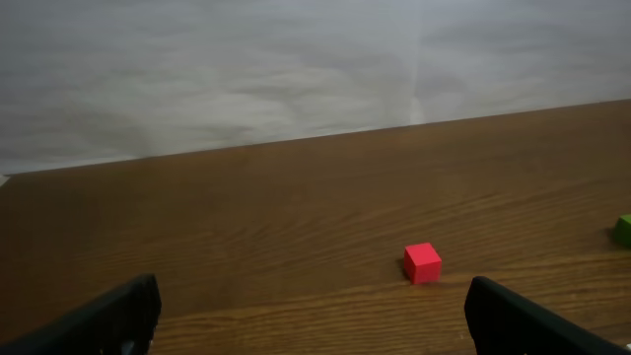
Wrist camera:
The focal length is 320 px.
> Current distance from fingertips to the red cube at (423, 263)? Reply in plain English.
Around 9.3 inches to the red cube at (423, 263).
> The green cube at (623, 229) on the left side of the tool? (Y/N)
N
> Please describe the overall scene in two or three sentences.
The photo shows a brown, wood-grained surface with a plain, pale backdrop behind it. A small red block rests on the surface, and part of a green block is visible at the right edge. Two black gripper fingers extend into view from the lower corners.
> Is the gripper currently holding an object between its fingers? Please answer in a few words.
No, it is empty.
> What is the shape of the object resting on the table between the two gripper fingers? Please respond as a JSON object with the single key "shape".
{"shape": "cube"}
